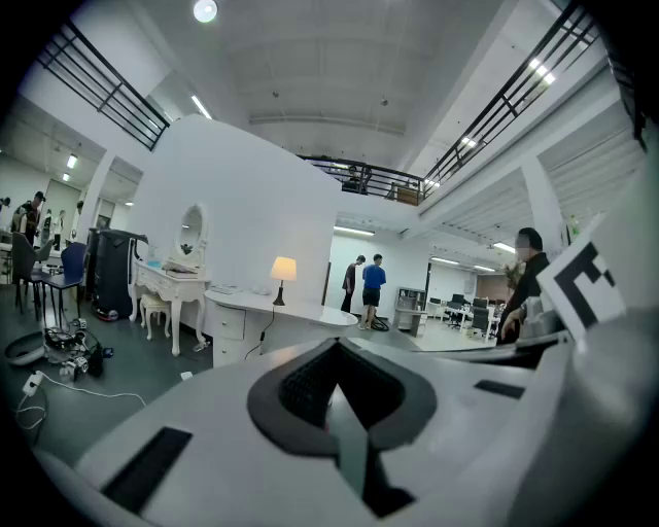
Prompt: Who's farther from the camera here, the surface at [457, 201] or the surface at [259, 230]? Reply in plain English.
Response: The surface at [457, 201] is further away.

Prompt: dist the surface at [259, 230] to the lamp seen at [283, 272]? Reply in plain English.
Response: The distance is about 0.72m.

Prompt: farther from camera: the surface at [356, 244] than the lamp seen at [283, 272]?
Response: yes

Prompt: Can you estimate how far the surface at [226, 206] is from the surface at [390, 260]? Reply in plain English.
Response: Roughly 4.01m in a straight line.

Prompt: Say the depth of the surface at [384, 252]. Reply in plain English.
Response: Depth: 4.27m.

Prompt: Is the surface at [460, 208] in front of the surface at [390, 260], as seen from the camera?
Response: yes

